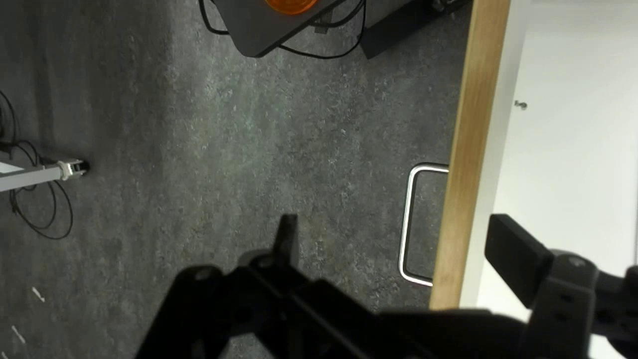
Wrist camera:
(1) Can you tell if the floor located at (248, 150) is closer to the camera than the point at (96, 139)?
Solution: Yes
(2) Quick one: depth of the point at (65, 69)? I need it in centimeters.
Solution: 148.6
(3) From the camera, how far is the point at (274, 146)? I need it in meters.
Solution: 1.234
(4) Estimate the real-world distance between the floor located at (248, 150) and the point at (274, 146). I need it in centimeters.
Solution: 10.1
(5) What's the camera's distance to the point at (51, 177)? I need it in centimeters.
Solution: 149.1
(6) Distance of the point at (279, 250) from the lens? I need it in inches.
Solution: 5.0
